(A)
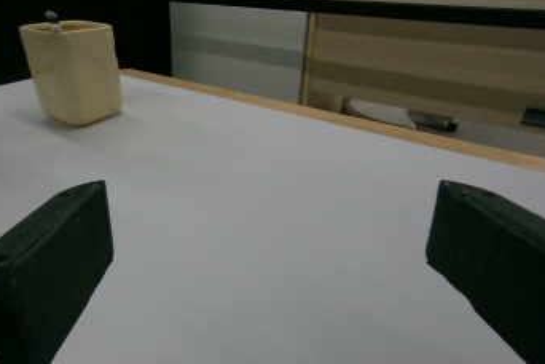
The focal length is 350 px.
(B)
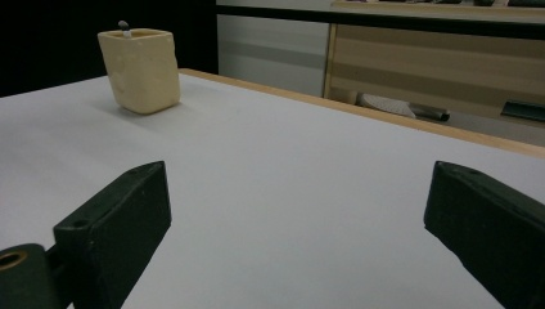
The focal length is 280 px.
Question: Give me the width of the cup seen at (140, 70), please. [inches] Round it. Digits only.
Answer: 4

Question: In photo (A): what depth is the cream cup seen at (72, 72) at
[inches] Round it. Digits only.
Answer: 15

